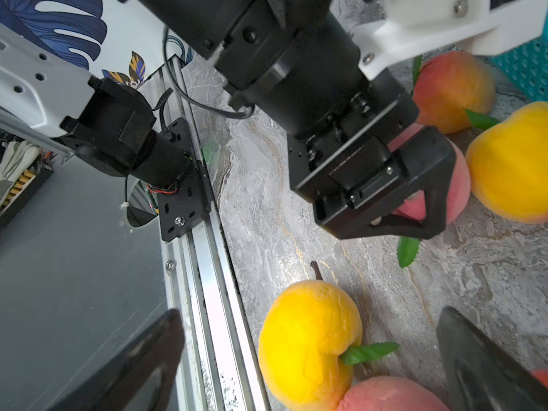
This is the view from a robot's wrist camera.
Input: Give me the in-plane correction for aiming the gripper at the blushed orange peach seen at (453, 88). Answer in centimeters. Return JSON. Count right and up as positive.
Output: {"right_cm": 11.5, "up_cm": 5.2}
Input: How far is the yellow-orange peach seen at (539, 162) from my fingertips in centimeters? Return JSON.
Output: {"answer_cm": 16.7}
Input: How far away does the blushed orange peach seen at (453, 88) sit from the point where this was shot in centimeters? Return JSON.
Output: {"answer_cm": 21.5}
